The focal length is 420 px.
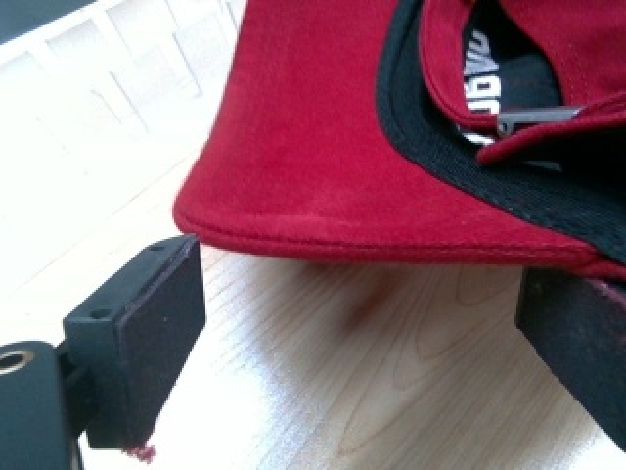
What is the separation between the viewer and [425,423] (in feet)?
0.493

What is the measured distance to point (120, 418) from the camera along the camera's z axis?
7.0 cm

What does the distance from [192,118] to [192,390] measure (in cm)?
15.2

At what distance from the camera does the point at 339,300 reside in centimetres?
18.5

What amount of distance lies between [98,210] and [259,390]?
5.22 inches

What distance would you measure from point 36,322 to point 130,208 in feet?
0.238

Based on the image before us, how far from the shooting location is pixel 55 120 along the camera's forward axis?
189 mm

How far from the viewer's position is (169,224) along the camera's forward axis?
8.86 inches

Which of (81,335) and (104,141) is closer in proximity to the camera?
(81,335)

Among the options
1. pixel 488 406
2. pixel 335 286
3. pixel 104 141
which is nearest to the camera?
pixel 488 406

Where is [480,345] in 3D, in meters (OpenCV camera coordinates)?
(0.066, 0.044, 0.165)

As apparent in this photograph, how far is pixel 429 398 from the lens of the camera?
0.155 metres

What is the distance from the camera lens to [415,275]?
18.8cm

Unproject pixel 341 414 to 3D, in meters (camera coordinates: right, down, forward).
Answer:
(0.011, 0.067, 0.156)

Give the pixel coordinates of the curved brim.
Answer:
[327, 167]

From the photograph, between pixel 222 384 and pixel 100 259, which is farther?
pixel 100 259

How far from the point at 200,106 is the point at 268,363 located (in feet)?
0.508

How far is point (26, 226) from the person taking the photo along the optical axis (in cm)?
20.1
